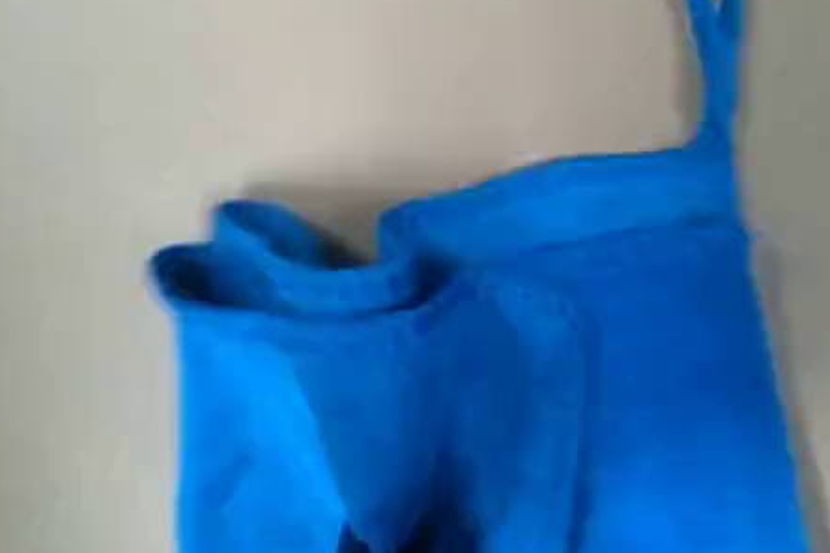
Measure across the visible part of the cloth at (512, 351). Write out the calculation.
Actual size ≈ 13.0 cm
Edge pixels: (182, 398), (762, 317)
Size in the image = sqrt((762 - 182)^2 + (398 - 317)^2) = 586 px
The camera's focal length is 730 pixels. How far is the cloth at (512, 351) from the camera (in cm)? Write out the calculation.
Depth = focal length * actual size / size in the image = 730 * 13.0 / 586 = 16.2 cm
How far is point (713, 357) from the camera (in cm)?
15.4
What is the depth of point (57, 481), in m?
0.203
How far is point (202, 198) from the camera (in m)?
0.172
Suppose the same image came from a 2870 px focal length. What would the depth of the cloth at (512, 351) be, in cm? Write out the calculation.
Depth = focal length * actual size / size in the image = 2870 * 13.0 / 586 = 63.7 cm
